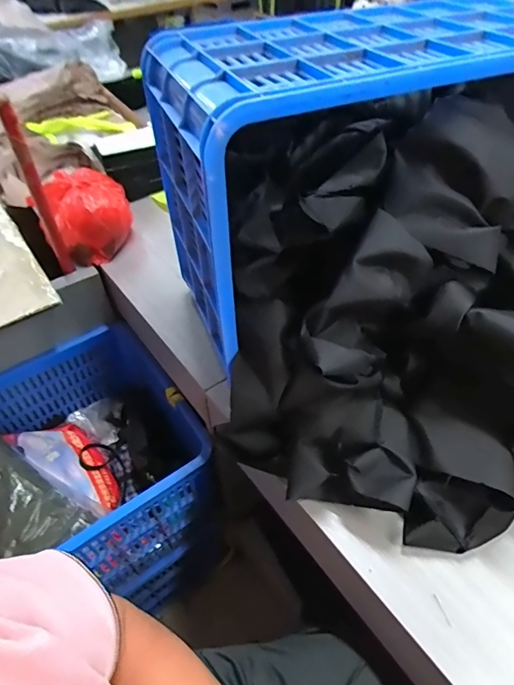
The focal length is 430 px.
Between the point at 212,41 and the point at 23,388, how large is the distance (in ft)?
2.406

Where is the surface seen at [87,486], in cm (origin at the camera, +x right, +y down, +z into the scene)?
(-34.6, 29.5, 87.3)

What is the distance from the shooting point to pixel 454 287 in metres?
0.454

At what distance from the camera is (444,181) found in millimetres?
444

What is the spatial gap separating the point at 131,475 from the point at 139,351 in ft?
0.914

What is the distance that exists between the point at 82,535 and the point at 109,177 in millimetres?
722

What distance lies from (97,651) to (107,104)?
4.694 ft

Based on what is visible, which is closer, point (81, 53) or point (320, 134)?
point (320, 134)

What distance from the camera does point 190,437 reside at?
85.8 cm

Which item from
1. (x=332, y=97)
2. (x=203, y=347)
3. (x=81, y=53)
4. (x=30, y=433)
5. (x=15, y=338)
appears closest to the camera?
(x=332, y=97)

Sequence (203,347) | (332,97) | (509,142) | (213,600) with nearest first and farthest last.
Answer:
1. (332,97)
2. (509,142)
3. (203,347)
4. (213,600)

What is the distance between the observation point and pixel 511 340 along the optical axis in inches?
17.02

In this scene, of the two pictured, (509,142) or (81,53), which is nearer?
(509,142)

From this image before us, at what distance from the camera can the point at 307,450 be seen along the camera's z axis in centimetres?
49.5

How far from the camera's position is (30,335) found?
815 millimetres

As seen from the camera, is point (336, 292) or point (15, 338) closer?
point (336, 292)

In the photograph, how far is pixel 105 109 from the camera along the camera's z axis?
4.154ft

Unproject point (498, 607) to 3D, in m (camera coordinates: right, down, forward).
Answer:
(0.264, 0.290, 0.467)

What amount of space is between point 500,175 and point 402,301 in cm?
15.5

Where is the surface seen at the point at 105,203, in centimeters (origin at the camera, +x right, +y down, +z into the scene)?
(-29.4, -27.0, 82.6)

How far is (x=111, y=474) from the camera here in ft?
3.028

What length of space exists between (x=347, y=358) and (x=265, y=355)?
0.099 m

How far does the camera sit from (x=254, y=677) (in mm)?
501
